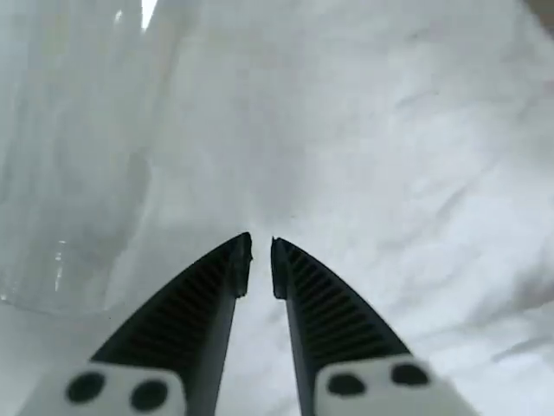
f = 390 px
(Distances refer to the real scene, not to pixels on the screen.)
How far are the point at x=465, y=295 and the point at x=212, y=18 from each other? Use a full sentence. The Euclidean distance from the point at x=465, y=295 to the point at x=212, y=18 measures 134 millimetres.
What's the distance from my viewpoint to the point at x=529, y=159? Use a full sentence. The point at x=529, y=159 appears at a camera distance of 136 millimetres.
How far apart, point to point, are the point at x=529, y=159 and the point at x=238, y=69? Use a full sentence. The Euclidean distance from the point at x=529, y=159 to the point at x=238, y=69 measures 105 millimetres.
